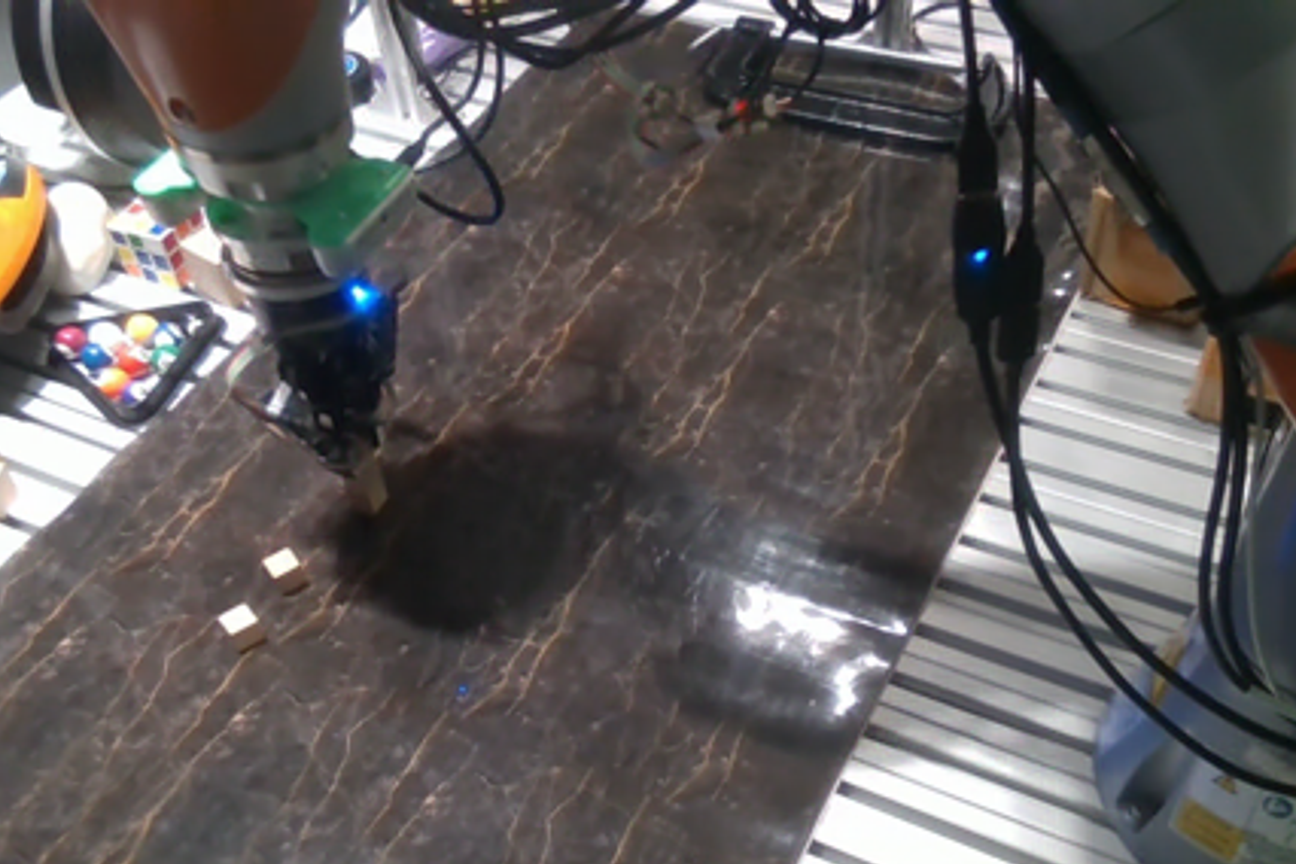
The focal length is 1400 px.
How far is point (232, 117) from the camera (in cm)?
71.9
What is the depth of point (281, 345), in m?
0.87
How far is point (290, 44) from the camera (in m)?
0.70
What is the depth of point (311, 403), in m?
0.93
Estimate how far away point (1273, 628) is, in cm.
66.9
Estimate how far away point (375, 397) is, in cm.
96.6
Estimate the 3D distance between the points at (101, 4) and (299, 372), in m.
0.26
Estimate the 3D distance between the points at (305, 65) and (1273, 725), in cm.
58.4
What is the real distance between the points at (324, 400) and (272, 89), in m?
0.25
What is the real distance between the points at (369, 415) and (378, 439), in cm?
2.3
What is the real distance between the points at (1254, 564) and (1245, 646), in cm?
4.0
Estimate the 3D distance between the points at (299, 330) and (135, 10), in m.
0.23
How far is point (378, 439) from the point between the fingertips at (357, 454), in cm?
1.8
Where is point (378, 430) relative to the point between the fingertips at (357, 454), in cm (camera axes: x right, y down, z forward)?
1.6, -1.7, -0.5
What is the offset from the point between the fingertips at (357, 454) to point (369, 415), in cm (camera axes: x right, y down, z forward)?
1.2, -2.7, -1.5
